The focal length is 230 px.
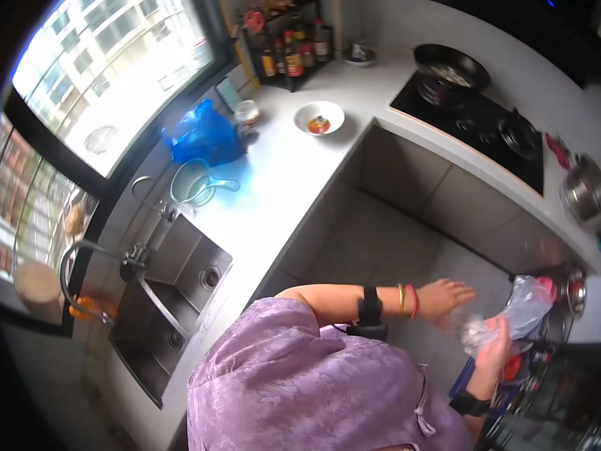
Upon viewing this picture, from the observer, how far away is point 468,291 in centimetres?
34.6

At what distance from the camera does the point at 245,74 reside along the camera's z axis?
34.56 inches

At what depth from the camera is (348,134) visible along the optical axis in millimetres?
774

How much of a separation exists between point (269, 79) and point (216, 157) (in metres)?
0.526

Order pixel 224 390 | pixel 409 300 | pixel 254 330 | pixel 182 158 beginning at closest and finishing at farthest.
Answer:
pixel 224 390 < pixel 254 330 < pixel 409 300 < pixel 182 158

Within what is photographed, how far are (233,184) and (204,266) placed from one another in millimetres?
442

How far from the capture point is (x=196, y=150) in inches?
30.00

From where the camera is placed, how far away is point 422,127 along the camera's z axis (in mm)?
755

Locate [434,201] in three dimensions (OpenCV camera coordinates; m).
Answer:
(0.714, -0.127, 1.086)

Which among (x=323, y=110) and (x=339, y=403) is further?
(x=323, y=110)

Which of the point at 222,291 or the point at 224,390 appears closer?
the point at 224,390

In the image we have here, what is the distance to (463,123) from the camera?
708 millimetres

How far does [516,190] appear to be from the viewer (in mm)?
595

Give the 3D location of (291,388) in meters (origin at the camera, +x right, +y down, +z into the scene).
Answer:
(-0.013, 0.128, 0.150)

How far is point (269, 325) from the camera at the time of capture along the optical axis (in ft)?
0.775

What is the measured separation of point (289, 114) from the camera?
0.843 meters

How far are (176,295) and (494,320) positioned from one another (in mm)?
1108

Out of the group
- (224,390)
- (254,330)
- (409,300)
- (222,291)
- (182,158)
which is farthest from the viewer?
(182,158)

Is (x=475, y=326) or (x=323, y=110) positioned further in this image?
(x=323, y=110)

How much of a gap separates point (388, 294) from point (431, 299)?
8.3 centimetres

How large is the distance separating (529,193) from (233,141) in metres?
1.201

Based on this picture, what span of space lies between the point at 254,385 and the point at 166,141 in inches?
33.97

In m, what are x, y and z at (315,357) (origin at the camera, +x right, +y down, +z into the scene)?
(0.011, 0.133, 0.206)
